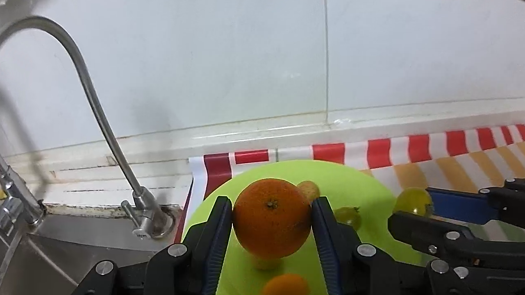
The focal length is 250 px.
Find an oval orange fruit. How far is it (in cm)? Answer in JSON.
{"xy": [270, 211], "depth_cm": 10.5}
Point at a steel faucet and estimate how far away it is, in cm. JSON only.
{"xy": [154, 223], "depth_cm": 25.3}
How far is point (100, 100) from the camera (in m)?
0.273
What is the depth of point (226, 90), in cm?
28.1
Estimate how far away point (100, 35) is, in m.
0.224
